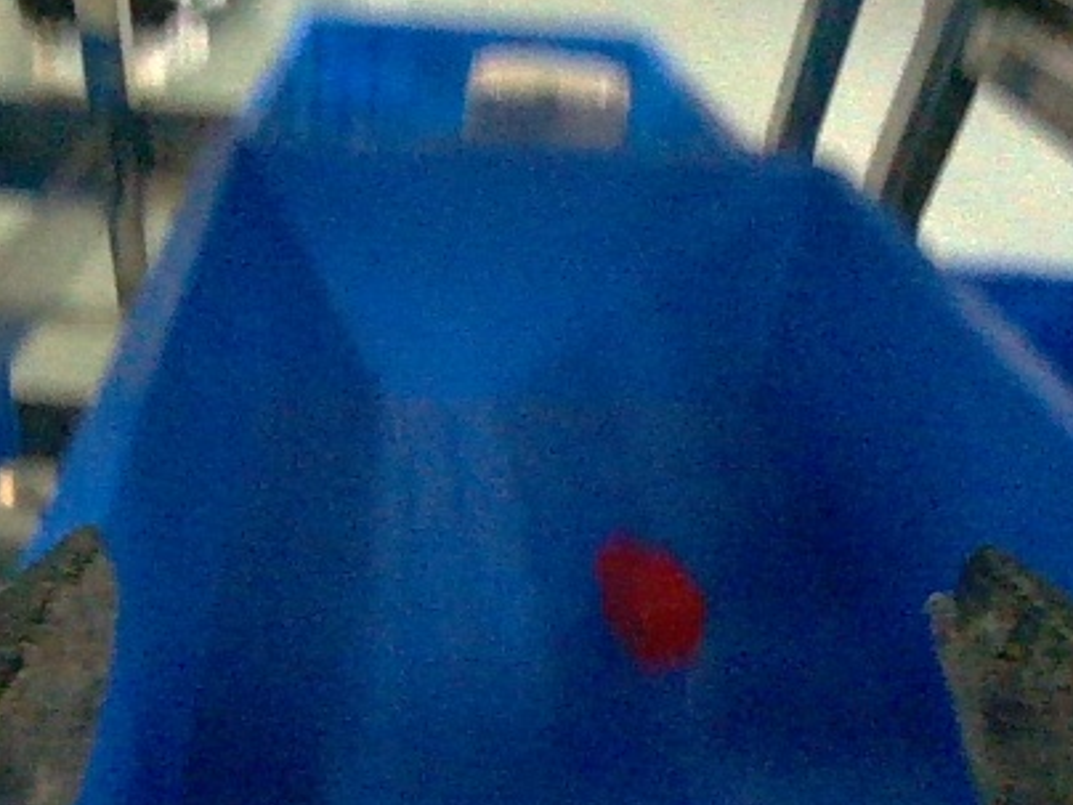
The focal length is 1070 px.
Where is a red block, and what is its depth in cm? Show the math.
Position in the image: (646, 601)
Endpoints: (605, 540), (690, 659)
Size in the image = √((690 - 605)² + (659 - 540)²) = 146 px
Actual size ≈ 6.6 cm
Depth = focal length × actual size / size in the image = 1070 × 6.6 / 146 = 48.4 cm
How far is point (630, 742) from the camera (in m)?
0.455
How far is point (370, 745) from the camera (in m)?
0.449
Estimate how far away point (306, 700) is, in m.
0.467
